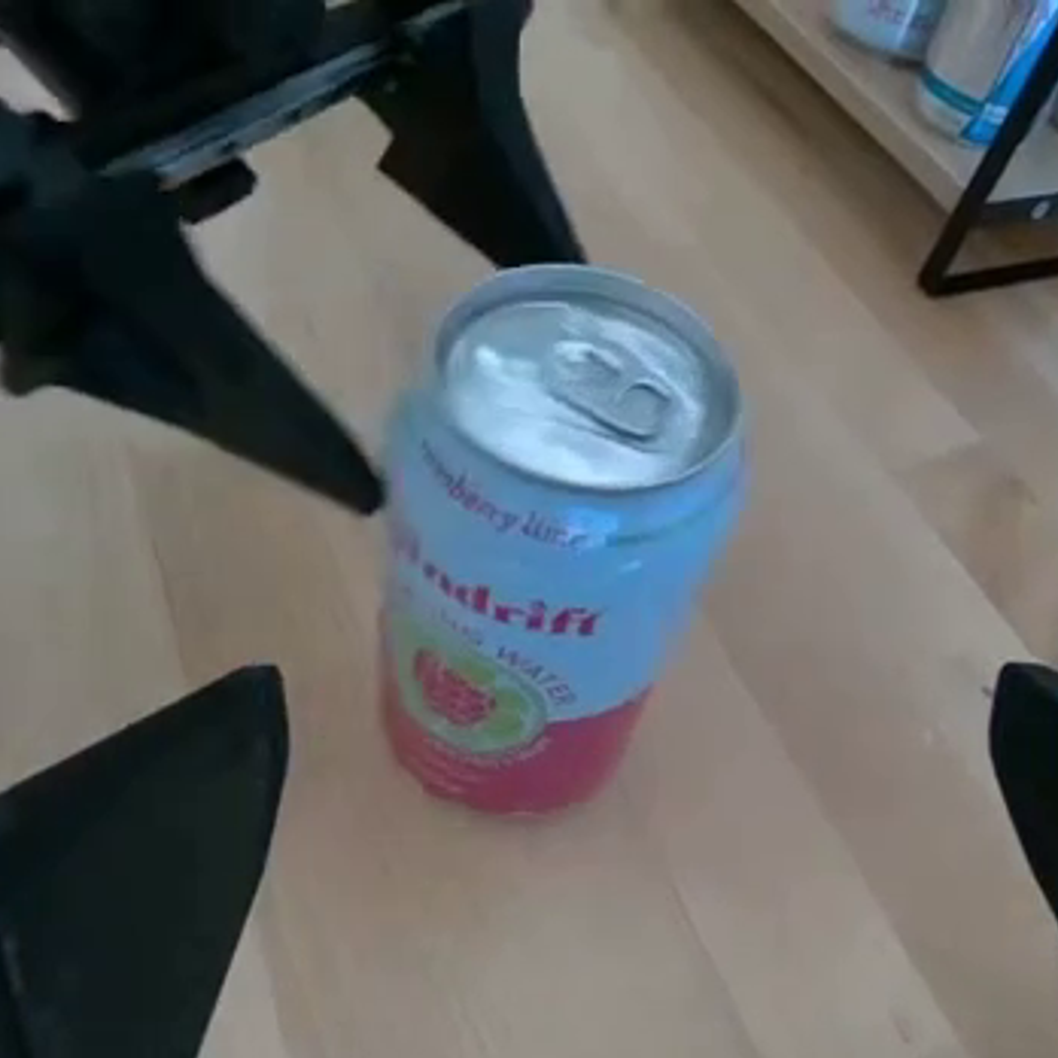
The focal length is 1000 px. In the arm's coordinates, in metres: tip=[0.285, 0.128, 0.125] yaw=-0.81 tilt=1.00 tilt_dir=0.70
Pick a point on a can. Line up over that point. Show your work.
Can: pixel (563, 442)
Going straight down, the gripper lands at: (551, 1000)
Gap right in the picture ≈ -0.009 m
Gap up in the picture ≈ 0.058 m
Picture right, in the arm's axes = (cos(yaw), sin(yaw)) = (cos(-0.81), sin(-0.81)) = (0.689, -0.724)
Picture up, in the arm's axes = (-sin(yaw), cos(yaw)) = (0.724, 0.689)
Move = gap right × picture right + gap up × picture up = -0.009 × (0.689, -0.724) + 0.058 × (0.724, 0.689) = (0.036, 0.046) m
Goal = tip + move = (0.285, 0.128) + (0.036, 0.046) = (0.321, 0.174) m
Length of the move = √(0.036² + 0.046²) = 0.058 m
Already lined up (within 0.02 m)? 0.058 ≥ 0.02, so no
